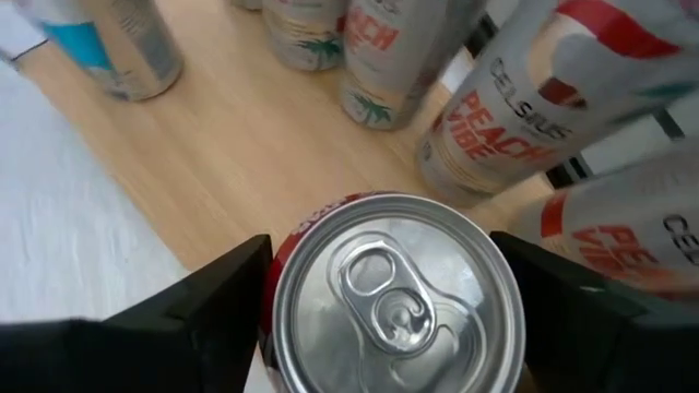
[request] Is the red cola can seen at x=394, y=295 at a distance of less than 64 mm from the tips of the gripper fingers? Yes or no?
[reply] Yes.
